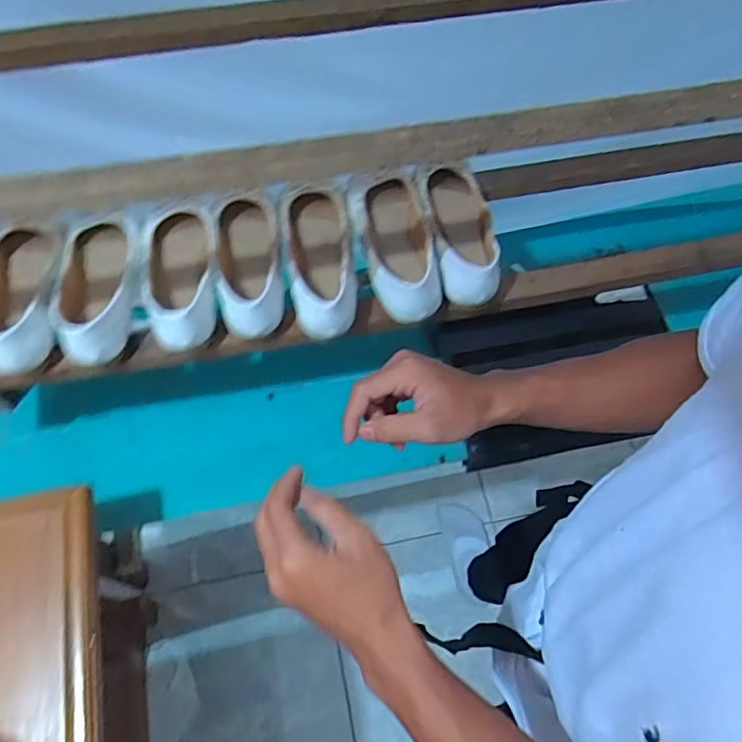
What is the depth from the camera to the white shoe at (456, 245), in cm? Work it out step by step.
Edges: (450, 166), (479, 306)
Physical size across the line of sight: about 16.7 cm
Size in the image = sqrt((479 - 450)^2 + (306 - 166)^2) = 143 px
Focal length: about 600 px
Depth = focal length * physical size / size in the image = 600 * 16.7 / 143 = 70.1 cm
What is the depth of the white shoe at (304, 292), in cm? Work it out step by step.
Edges: (311, 187), (330, 339)
Physical size across the line of sight: about 17.4 cm
Size in the image = sqrt((330 - 311)^2 + (339 - 187)^2) = 153 px
Depth = focal length * physical size / size in the image = 600 * 17.4 / 153 = 68.2 cm
